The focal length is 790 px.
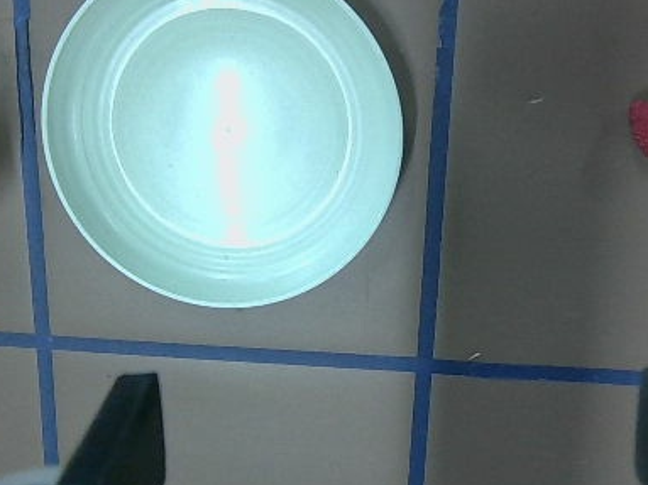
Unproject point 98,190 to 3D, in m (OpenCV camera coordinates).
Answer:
(-0.128, -0.030, 0.453)

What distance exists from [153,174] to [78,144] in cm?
4.4

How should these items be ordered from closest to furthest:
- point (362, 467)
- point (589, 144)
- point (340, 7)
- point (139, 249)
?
point (340, 7), point (589, 144), point (139, 249), point (362, 467)

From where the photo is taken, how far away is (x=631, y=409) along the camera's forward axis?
480mm

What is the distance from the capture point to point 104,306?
49.3 cm

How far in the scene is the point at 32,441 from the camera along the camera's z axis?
1.738ft

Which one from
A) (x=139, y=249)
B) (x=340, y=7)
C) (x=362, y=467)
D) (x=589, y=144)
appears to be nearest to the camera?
(x=340, y=7)

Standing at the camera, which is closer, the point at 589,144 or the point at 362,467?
the point at 589,144

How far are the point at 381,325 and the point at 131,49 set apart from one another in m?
0.214

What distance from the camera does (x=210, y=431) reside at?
1.686ft

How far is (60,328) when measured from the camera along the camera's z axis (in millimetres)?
501

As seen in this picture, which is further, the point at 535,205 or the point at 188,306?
the point at 188,306

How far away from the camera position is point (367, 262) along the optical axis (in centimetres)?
46.7

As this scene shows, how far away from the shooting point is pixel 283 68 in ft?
1.404

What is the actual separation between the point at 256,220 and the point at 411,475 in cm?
19.3

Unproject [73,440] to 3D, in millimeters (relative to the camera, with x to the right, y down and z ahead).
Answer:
(-162, 128, 526)

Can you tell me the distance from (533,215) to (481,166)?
4.2 centimetres

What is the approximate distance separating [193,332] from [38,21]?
0.666 ft

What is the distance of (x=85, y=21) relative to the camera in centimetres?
41.5

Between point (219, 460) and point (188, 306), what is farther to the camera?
point (219, 460)

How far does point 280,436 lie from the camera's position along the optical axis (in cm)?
51.0

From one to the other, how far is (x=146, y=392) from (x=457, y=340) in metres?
0.359

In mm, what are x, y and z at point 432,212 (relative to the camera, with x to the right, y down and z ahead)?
(62, -18, 453)
